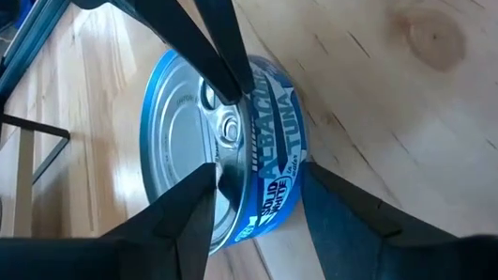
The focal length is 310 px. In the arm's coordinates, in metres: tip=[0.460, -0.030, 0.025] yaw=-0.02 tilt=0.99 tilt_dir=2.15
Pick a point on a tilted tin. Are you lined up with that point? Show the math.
Tilted tin: at (223, 155)
Going straight down, the gripper lands at: (262, 178)
Offset right in the picture ≈ -0.008 m
Offset up in the picture ≈ 0.008 m
Picture right, in the arm's axes = (cos(yaw), sin(yaw)) = (cos(-0.02), sin(-0.02)) = (1.000, -0.020)
Picture up, in the arm's axes = (-sin(yaw), cos(yaw)) = (0.020, 1.000)
Move = offset right × picture right + offset up × picture up = -0.008 × (1.000, -0.020) + 0.008 × (0.020, 1.000) = (-0.008, 0.008) m
Target = tip + move = (0.460, -0.030) + (-0.008, 0.008) = (0.452, -0.022) m
Length of the move = √((-0.008)² + 0.008²) = 0.011 m
Lined up (within 0.02 m)? 0.011 < 0.02, so yes
